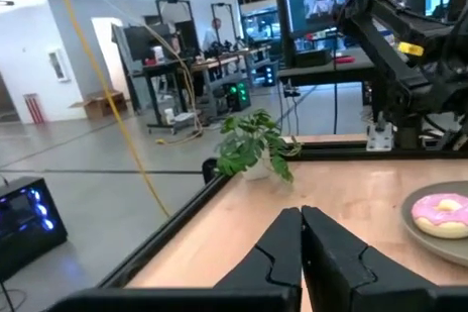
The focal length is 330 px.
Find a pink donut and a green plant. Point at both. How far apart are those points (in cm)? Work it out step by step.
Pink donut: pixel (447, 213), depth ≈ 43.1 cm
Green plant: pixel (254, 135), depth ≈ 64.9 cm
Difference in the image plane ≈ 28.9 cm
Depth difference = 64.9 - 43.1 = 21.8 cm
Distance = sqrt(difference in the image plane^2 + depth difference^2) = sqrt(28.9^2 + 21.8^2) = 36.2 cm
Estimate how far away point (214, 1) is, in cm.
506.3
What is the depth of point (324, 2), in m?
1.230
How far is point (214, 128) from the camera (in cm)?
429.1
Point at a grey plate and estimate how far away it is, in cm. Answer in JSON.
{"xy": [464, 251], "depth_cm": 38.7}
